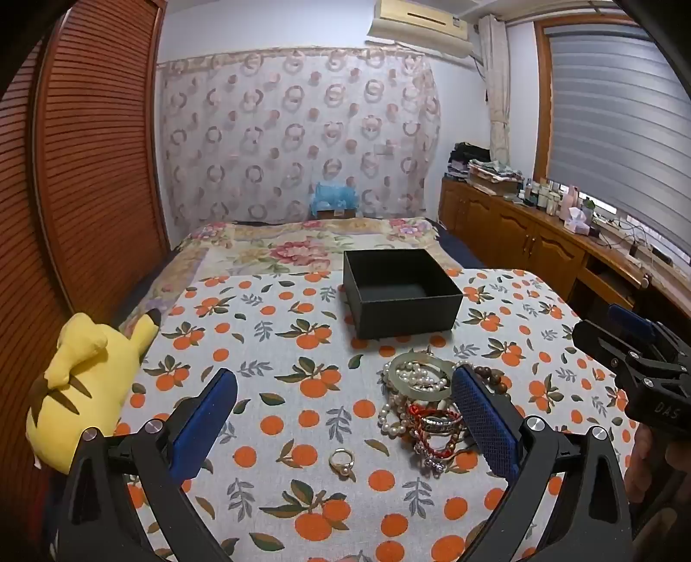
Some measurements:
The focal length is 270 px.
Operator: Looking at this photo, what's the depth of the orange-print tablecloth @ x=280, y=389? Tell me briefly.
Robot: Close to 0.250 m.
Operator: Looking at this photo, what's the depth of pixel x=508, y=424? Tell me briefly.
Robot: Close to 0.063 m.
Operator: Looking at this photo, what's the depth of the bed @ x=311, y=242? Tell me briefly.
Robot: Close to 1.299 m.
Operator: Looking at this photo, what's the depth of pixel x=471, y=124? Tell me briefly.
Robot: Close to 1.863 m.
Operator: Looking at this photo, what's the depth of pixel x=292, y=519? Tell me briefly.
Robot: Close to 0.143 m.
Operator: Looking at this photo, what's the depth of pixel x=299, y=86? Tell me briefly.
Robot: Close to 1.565 m.
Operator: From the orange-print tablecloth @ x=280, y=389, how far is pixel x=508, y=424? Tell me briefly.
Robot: Somewhere around 0.226 m.
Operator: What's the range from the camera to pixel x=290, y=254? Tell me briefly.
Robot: 1.167 m or so.
